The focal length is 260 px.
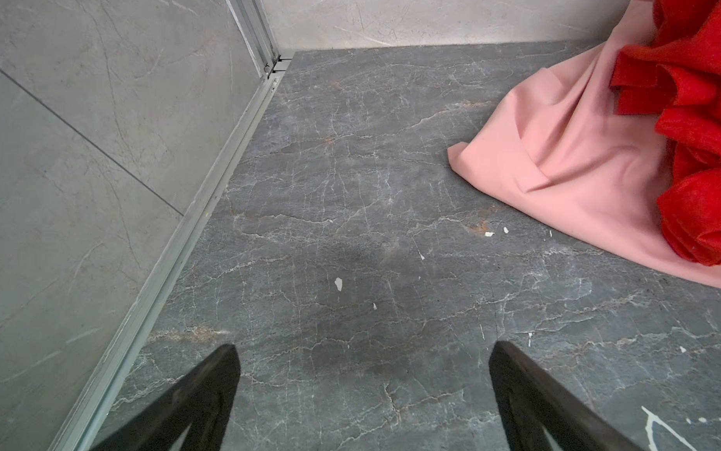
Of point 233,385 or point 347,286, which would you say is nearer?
point 233,385

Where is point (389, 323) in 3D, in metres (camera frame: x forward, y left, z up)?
(0.195, -0.022, -0.067)

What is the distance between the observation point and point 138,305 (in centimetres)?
28.7

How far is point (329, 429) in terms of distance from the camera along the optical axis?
17.1 cm

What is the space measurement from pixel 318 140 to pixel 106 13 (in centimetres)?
21.3

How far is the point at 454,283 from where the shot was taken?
20.1 cm

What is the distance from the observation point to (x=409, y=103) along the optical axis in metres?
0.303

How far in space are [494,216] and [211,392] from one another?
0.219m

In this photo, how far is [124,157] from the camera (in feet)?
0.863

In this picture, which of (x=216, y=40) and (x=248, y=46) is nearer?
(x=216, y=40)

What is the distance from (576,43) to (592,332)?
330 mm

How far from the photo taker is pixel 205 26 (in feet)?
1.094

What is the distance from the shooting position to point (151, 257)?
299mm

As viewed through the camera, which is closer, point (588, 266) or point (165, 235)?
point (588, 266)

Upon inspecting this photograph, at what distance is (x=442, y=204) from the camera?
23.4 cm

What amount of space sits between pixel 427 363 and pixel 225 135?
15.01 inches

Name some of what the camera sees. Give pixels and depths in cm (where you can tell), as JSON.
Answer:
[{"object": "salmon-pink garment", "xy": [559, 162], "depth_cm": 21.3}, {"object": "cloth", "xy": [699, 133]}]

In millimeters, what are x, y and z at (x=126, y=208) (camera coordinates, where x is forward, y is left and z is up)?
(270, 237, 16)
